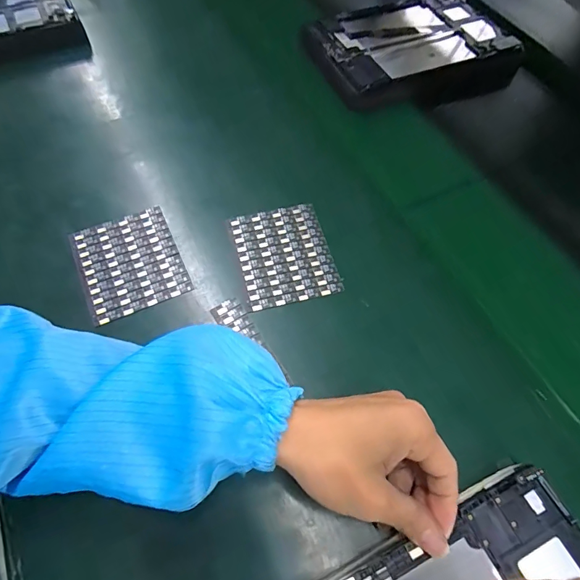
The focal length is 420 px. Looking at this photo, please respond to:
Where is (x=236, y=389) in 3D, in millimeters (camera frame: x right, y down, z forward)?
(-30, 56, 235)

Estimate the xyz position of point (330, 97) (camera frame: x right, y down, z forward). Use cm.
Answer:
(4.4, -21.3, 46.5)

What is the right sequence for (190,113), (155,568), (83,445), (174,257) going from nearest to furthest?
1. (83,445)
2. (155,568)
3. (174,257)
4. (190,113)

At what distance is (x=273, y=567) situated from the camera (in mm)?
263

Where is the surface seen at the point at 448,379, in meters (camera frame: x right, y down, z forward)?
(0.122, 0.069, 0.323)

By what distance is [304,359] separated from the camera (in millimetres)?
328

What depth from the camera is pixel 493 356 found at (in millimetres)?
336

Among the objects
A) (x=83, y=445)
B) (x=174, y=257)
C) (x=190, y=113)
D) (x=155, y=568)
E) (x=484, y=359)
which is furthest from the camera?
(x=190, y=113)

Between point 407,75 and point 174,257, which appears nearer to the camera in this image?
point 174,257

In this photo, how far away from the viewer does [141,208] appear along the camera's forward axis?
15.26 inches

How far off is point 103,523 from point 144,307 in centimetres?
15.6

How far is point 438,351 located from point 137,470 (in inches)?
9.09

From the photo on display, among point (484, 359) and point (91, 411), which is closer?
point (91, 411)

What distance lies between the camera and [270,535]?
0.27 m

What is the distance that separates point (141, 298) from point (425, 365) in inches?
9.27

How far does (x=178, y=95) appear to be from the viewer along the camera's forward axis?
17.71 inches

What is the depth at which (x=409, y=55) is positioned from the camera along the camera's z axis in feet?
1.62

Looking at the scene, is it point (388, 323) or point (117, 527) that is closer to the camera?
point (117, 527)

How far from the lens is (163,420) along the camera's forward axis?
224 mm

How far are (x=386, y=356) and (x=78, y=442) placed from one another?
0.22 m

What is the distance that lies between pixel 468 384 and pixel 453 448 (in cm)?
5.1

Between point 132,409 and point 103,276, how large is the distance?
167mm

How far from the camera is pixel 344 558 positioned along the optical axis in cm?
26.8
